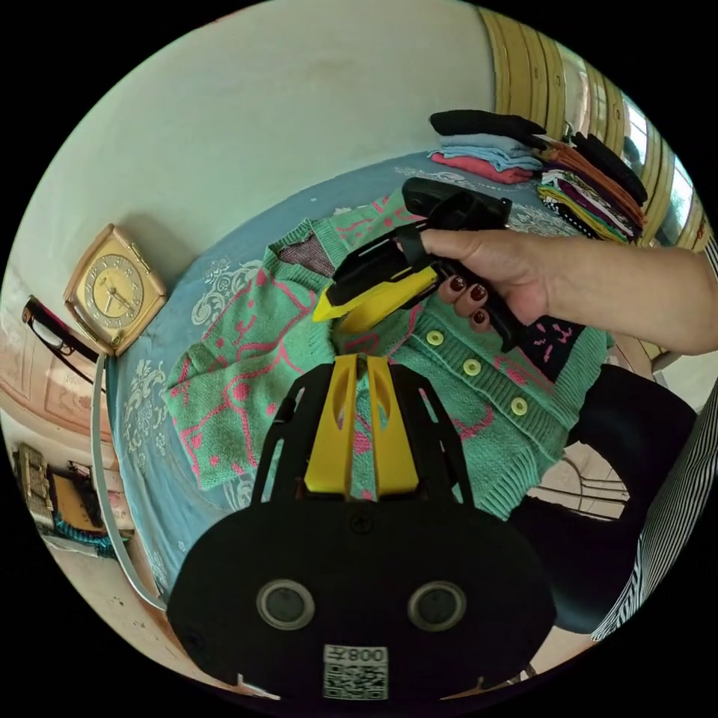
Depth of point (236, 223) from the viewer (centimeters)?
62.2 centimetres

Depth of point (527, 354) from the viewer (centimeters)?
27.8 centimetres

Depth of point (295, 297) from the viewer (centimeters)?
41.9 centimetres

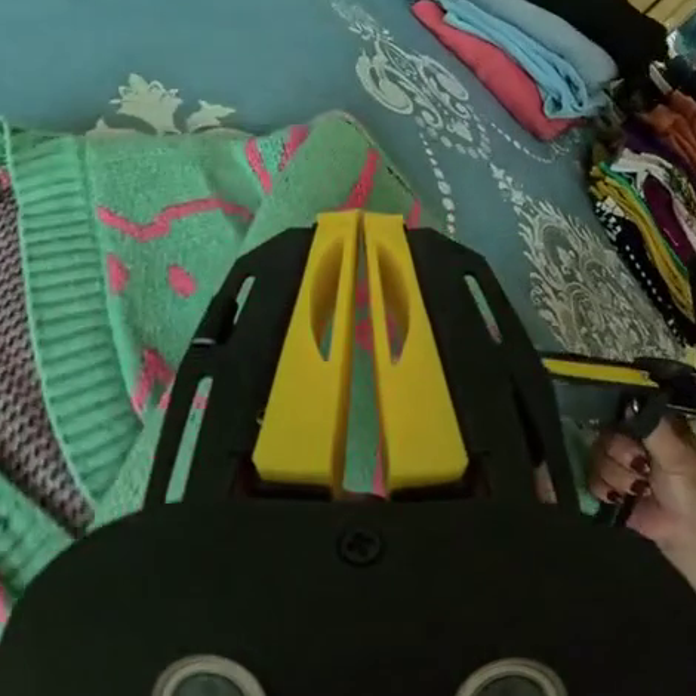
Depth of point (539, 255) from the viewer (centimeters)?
51.3 centimetres

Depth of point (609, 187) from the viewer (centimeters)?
65.4 centimetres

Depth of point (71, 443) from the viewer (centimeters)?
20.8 centimetres

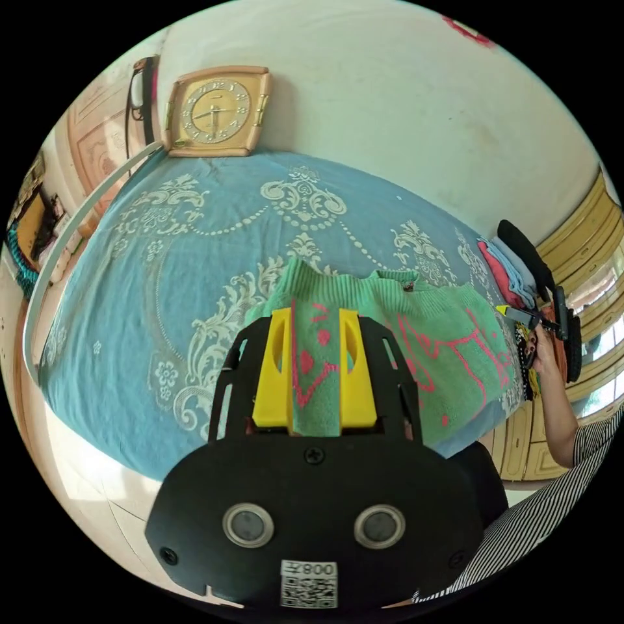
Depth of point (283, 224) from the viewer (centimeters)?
41.4 centimetres

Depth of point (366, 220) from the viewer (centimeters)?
50.7 centimetres

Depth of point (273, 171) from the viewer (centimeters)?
50.1 centimetres

